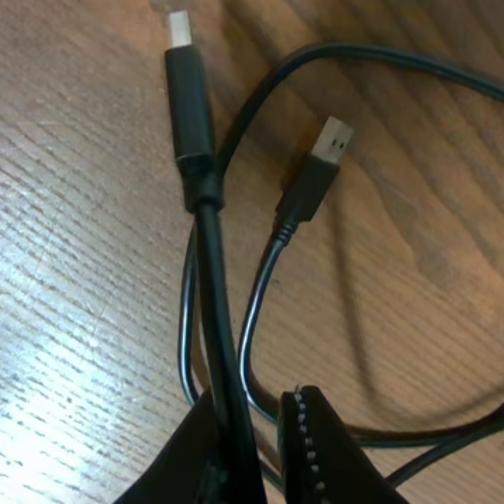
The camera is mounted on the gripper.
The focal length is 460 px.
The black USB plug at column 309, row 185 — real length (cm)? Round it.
4

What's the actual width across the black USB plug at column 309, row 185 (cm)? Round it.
1

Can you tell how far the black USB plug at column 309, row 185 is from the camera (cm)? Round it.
15

